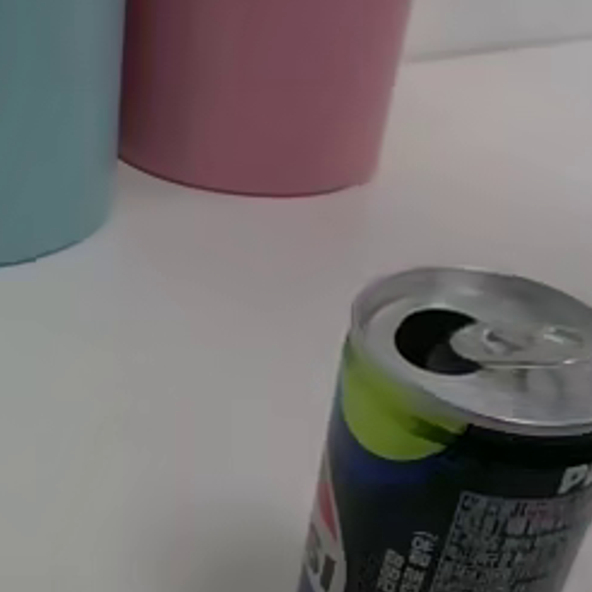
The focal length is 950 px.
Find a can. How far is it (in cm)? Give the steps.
Location: (453, 561)
Endpoints: (312, 507), (570, 565)
Size in the image = √((570 − 312)² + (565 − 507)²) = 264 px
Physical size ≈ 4.9 cm
Depth = focal length × physical size / size in the image = 950 × 4.9 / 264 = 17.6 cm
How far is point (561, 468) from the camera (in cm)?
15.2
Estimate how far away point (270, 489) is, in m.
0.280
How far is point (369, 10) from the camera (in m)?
0.423
